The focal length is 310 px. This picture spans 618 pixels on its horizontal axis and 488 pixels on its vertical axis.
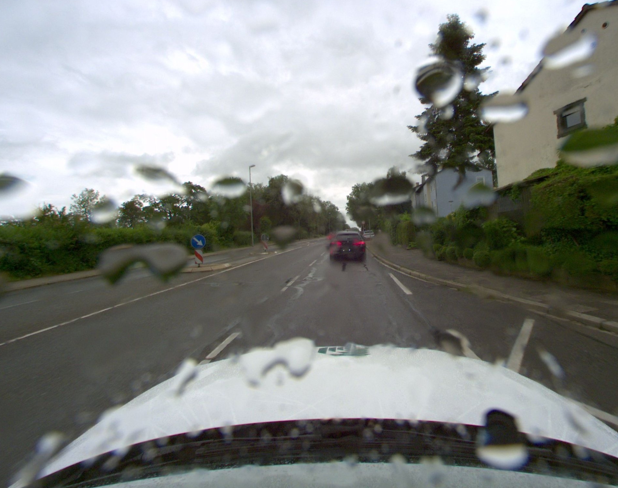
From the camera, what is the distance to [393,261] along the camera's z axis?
13.4 metres

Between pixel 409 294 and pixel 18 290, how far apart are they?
13232mm

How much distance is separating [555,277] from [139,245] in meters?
22.5

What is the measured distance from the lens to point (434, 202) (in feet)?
155

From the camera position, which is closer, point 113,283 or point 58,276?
point 113,283

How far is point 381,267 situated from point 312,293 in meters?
5.38

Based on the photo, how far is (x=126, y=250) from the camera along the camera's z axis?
20725mm

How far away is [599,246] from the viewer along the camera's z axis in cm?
647

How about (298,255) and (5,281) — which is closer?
(5,281)

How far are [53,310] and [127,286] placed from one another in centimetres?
316

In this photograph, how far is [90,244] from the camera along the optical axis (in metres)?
17.7

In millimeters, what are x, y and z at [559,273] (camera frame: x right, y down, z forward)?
(6112, 713, 7122)

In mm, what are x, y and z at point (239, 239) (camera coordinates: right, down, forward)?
(-8395, -611, 40028)

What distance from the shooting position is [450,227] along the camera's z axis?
1342 centimetres

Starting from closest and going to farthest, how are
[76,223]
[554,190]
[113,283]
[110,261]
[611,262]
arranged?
[611,262] → [554,190] → [113,283] → [76,223] → [110,261]

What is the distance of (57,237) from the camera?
1618cm

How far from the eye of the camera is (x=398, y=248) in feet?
71.6

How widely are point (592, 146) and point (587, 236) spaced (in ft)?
8.71

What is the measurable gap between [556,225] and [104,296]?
37.9 ft

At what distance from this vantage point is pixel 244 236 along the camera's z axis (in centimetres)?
4240

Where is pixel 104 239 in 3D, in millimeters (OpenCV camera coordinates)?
(-11132, -311, 18550)

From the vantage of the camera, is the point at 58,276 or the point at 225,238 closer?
the point at 58,276

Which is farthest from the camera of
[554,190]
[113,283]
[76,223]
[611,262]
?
[76,223]
